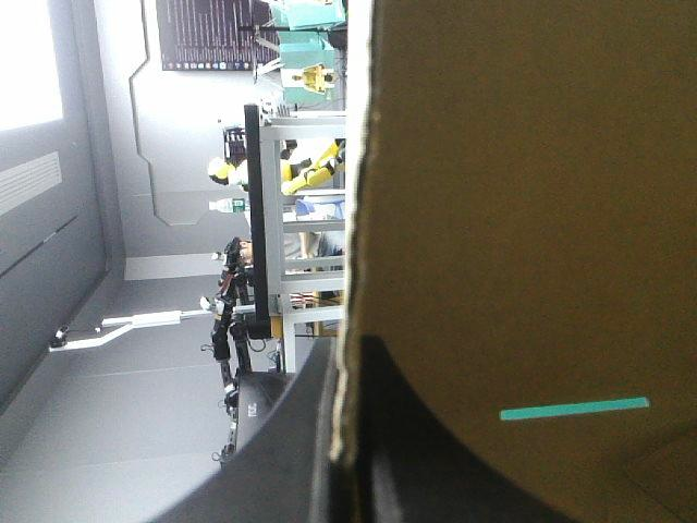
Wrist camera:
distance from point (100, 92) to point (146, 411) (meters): 2.90
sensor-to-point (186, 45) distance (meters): 5.09
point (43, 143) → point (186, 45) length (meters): 1.61
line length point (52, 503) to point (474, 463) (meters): 3.97
